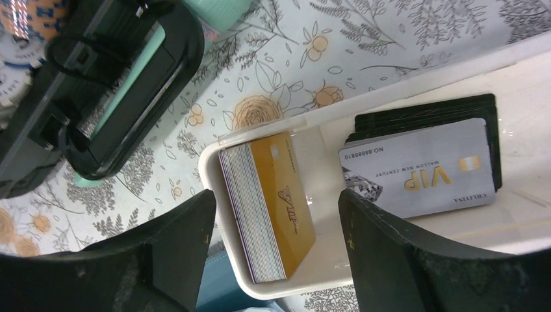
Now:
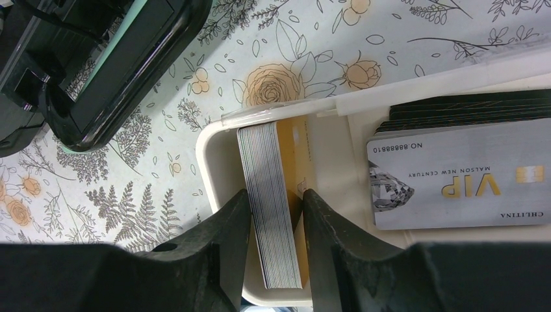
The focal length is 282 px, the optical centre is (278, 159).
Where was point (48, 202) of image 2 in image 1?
[57, 237]
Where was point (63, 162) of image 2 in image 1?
[72, 197]
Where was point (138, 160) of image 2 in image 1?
[142, 188]
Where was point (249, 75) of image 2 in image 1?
[236, 106]
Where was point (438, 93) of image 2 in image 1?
[377, 104]
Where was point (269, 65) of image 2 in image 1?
[252, 97]
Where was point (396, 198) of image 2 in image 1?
[369, 196]
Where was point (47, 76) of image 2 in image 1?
[68, 119]
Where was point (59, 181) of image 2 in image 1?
[68, 215]
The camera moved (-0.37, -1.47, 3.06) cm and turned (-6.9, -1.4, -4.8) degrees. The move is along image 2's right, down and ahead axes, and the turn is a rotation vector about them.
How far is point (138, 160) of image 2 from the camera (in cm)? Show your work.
Match in image 1: (142, 188)
Lens distortion: small
Corrected for the turn = (142, 188) rotated by (6.9, 1.4, 4.8) degrees = (150, 143)
Shift in y = 143 - 160 = -17 px
Pixels from centre = 143 - 159 = -16 px
Depth = (focal length * move down - pixels from centre * move ahead) / shift = (282 * (-1.47) - (-16) * 3.06) / (-17) = (-414.54 - (-48.96)) / (-17) = -365.58 / (-17) = 21.5 cm
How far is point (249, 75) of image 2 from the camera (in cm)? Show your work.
Match in image 1: (236, 106)
Lens distortion: small
Corrected for the turn = (236, 106) rotated by (6.9, 1.4, 4.8) degrees = (248, 67)
Shift in y = 67 - 75 = -8 px, too small to triangulate
Depth by eye ~ 18.1 cm
